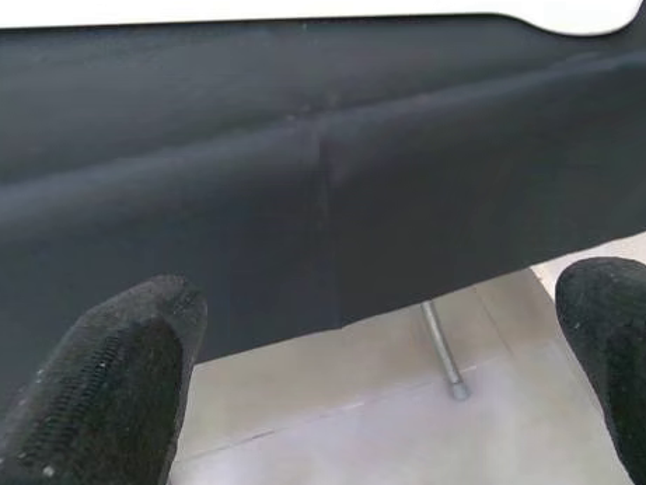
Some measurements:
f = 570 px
How far is the spot at (x=11, y=192) from me, looking through this camera? No need to be exact.
19 cm
Where along the depth axis is the spot at (x=67, y=210), counting from the camera? No need to be exact.
19 cm
Distance of the spot at (x=421, y=105) from the lens? No need to be exact.
22 cm
What depth does the camera see the spot at (x=240, y=72) at? No need to be exact.
23 cm
If you measured straight from the spot at (x=240, y=72) to the spot at (x=421, y=105) with a ruler, what would you get? No need to be exact.
7 cm
Given the spot at (x=351, y=461) and the spot at (x=174, y=369), return the one closer to the camera.
the spot at (x=174, y=369)
camera to the spot at (x=264, y=471) distance pls
No need to be exact.
84 cm
What distance separates the spot at (x=11, y=192) from the spot at (x=174, y=369)? No need to be exact.
14 cm
